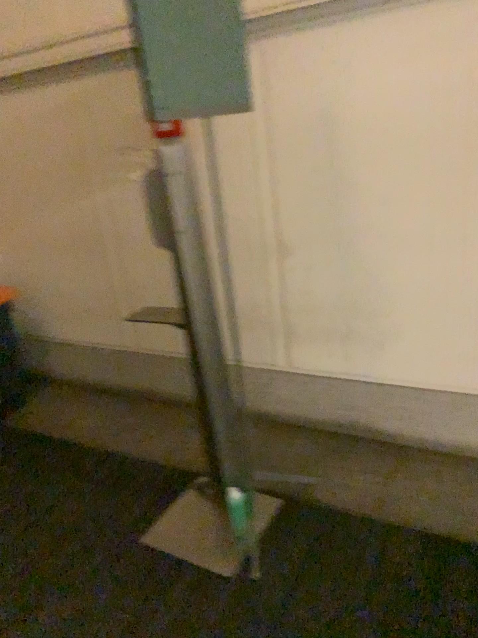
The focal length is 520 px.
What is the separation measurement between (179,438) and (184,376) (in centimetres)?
40

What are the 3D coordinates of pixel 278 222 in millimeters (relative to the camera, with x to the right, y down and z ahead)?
(173, -381, 2215)

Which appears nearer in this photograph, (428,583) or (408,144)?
(428,583)

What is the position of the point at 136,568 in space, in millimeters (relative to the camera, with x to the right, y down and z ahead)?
(-346, 877, 1795)

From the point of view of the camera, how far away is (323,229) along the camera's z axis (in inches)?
83.7

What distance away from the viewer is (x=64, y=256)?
2.95m

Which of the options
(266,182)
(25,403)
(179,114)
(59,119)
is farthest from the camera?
(25,403)

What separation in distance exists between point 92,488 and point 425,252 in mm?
1671

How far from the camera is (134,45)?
222 centimetres

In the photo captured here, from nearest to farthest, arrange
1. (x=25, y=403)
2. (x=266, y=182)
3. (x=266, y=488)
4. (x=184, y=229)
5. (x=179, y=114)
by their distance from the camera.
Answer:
(x=179, y=114)
(x=184, y=229)
(x=266, y=488)
(x=266, y=182)
(x=25, y=403)

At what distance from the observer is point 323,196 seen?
6.81 feet

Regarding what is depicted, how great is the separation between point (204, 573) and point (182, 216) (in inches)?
46.0

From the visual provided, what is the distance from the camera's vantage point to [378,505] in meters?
1.94

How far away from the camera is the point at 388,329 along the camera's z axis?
2.13 meters

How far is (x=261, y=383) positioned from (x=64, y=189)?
1.45 m

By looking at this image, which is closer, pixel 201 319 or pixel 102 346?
pixel 201 319

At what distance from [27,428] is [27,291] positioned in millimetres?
898

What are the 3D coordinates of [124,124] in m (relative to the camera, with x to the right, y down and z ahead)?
(-0.53, -0.87, 2.43)

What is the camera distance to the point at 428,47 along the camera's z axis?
5.64 ft

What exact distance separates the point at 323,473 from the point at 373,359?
1.70 ft

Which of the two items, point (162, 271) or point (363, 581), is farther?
point (162, 271)

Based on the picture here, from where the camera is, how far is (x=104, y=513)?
2082 mm

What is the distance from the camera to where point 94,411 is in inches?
113
